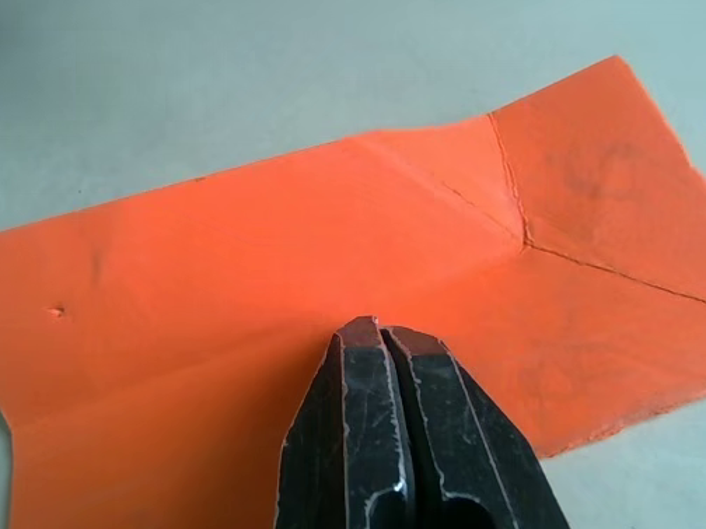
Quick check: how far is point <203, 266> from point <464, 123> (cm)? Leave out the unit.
7.5
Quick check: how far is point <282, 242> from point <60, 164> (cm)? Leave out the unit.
7.5
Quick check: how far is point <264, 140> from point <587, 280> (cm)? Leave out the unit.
8.9
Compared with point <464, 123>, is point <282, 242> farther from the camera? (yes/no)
No.
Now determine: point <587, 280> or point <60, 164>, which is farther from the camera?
point <60, 164>
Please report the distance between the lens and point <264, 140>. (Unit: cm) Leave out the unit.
14.9
